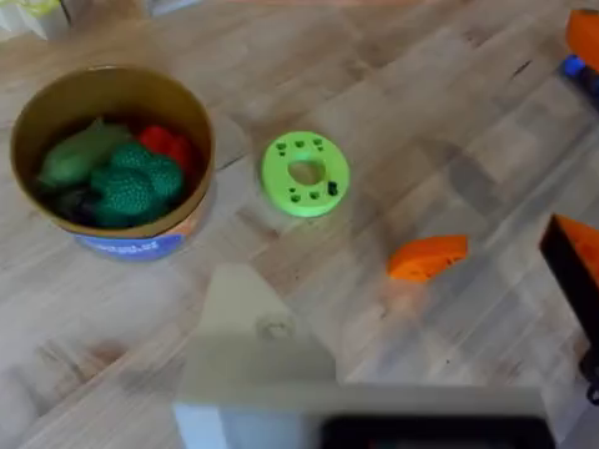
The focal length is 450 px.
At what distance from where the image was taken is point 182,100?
1.312ft

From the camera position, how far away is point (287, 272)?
0.441 m

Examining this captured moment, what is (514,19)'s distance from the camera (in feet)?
2.235

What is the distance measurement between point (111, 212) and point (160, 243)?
5.5cm

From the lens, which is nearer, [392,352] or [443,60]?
[392,352]

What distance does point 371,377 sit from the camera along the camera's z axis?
0.410 metres

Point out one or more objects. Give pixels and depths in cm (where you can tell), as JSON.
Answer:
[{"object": "dark-green vegetable", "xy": [130, 187], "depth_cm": 33.6}, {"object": "lime-green disc", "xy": [305, 173], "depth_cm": 48.2}, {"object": "bare cream holder", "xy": [248, 343]}, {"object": "bucket", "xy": [124, 237], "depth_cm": 34.3}]

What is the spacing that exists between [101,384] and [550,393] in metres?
0.411

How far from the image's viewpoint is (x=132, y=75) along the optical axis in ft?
1.312

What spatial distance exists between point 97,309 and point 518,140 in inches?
20.41

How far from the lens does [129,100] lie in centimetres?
41.8

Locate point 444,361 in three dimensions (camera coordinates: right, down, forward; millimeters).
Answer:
(140, 131, 427)

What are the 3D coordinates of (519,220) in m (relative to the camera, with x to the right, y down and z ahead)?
(0.258, -0.005, 0.516)

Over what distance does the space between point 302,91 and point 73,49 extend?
0.253 metres

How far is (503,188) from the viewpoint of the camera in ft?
1.743

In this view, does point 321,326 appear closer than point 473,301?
Yes

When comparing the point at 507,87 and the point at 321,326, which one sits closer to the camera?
the point at 321,326

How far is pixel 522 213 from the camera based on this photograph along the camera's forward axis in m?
0.520
